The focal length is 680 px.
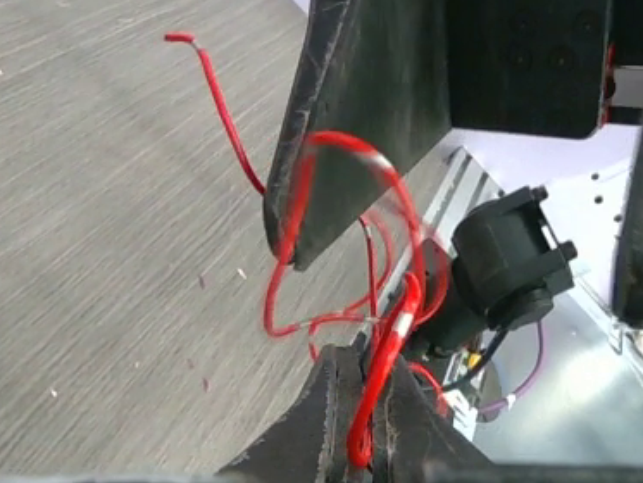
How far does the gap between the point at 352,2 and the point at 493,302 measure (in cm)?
37.6

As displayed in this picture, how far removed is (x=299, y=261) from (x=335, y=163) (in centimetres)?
1.9

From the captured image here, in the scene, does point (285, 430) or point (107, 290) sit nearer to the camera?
point (285, 430)

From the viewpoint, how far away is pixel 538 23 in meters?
0.153

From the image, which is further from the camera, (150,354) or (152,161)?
(152,161)

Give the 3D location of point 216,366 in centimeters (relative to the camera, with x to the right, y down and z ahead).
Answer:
(-6.4, 7.6, 41.6)

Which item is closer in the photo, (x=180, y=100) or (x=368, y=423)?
(x=368, y=423)

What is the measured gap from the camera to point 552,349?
0.691 metres

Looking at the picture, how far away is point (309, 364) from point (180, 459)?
4.89 inches

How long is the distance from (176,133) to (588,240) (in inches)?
12.01

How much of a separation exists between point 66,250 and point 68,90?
0.417 feet

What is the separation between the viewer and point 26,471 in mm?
317

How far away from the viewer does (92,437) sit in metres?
0.345

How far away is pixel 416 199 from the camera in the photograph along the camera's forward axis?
0.680m

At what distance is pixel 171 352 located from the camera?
40.2cm

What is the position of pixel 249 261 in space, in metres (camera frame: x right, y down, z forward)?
(-0.050, 0.014, 0.483)

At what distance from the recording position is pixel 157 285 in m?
0.422

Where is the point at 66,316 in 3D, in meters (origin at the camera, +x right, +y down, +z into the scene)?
(-0.136, 0.041, 0.373)

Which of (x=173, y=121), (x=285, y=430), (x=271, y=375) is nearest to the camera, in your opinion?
(x=285, y=430)

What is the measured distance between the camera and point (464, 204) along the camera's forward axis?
0.738 m

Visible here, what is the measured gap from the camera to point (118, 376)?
0.372 meters

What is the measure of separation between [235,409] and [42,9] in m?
0.307

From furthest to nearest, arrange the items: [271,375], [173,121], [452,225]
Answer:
[452,225] > [173,121] > [271,375]
